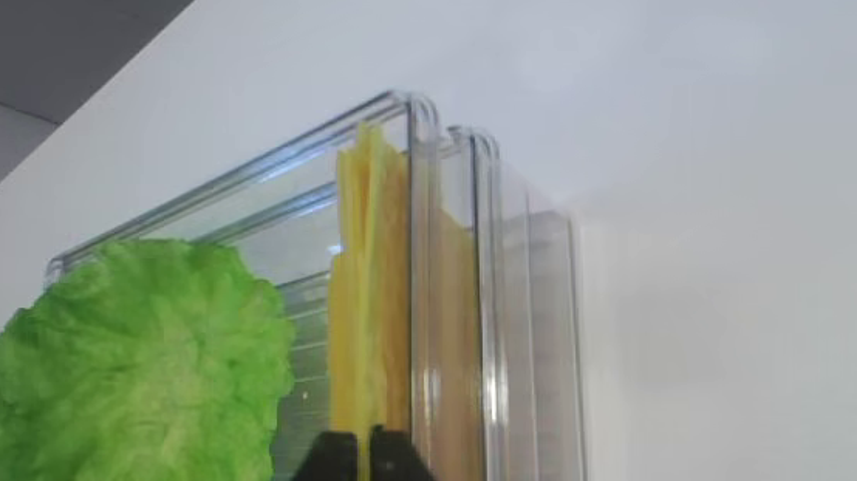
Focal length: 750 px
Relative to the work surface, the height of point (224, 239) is 2.0 in.
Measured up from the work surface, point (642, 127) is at 0.0 in.
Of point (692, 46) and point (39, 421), point (39, 421) is higher.
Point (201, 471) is 1.5 in above the work surface.
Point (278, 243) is 1.6 in above the work surface.
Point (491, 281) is 1.8 in above the work surface.
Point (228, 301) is 1.6 in above the work surface.
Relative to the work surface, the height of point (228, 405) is 1.5 in.
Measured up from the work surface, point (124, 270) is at 2.6 in.
